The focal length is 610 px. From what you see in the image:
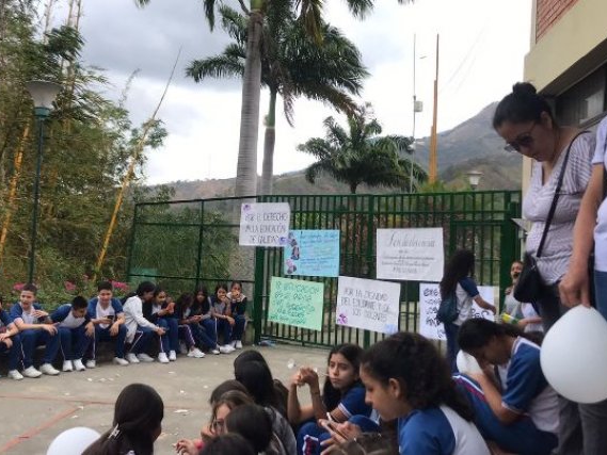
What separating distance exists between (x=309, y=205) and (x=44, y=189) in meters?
4.56

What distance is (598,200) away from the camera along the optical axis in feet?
6.99

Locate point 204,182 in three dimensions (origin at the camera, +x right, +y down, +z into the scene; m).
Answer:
(-12.92, -5.83, 79.07)

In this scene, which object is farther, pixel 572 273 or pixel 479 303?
pixel 479 303

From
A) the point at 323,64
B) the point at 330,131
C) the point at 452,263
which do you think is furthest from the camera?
the point at 330,131

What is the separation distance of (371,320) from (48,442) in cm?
448

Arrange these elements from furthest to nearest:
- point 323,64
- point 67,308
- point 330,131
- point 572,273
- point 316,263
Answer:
point 330,131, point 323,64, point 316,263, point 67,308, point 572,273

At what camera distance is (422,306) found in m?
7.46

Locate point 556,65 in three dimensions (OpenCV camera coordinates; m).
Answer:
(2.32, -1.49, 5.78)

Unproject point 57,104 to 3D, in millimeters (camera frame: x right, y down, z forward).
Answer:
(-3925, -1955, 9547)

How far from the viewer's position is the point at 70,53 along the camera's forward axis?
9.29 meters

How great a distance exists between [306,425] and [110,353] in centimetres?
525

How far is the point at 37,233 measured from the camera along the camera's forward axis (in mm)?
10201

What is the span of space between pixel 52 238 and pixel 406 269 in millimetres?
6881

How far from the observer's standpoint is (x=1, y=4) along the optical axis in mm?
9473

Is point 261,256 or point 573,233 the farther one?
point 261,256

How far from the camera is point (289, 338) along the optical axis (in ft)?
30.6

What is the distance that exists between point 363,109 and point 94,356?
14.1m

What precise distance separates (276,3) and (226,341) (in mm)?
9305

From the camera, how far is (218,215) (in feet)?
49.5

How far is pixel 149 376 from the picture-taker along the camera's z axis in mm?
7107

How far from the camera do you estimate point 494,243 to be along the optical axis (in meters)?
7.45

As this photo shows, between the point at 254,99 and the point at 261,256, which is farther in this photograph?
the point at 254,99
